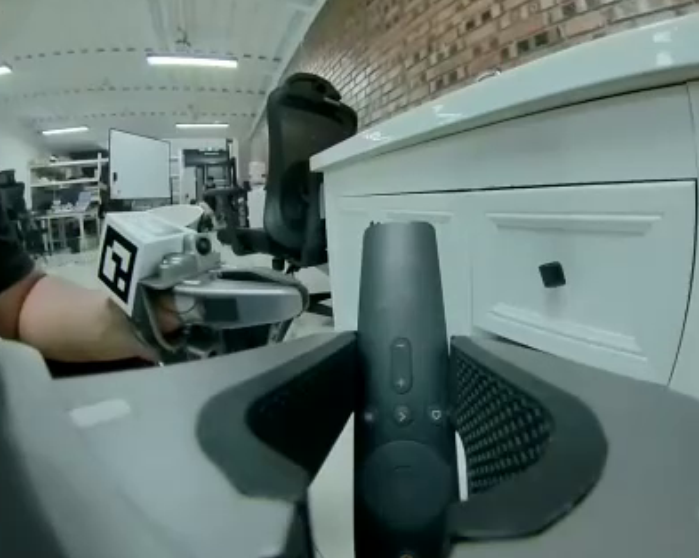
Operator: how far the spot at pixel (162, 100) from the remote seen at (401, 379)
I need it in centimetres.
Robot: 607.1 cm
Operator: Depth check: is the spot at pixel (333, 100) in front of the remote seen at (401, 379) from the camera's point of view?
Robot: no
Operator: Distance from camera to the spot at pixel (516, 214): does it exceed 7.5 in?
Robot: yes
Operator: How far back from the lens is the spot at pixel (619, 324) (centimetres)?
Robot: 21.1 cm
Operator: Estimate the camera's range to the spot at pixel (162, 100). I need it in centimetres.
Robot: 387.8 cm
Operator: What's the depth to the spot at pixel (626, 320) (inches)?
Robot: 8.0 in
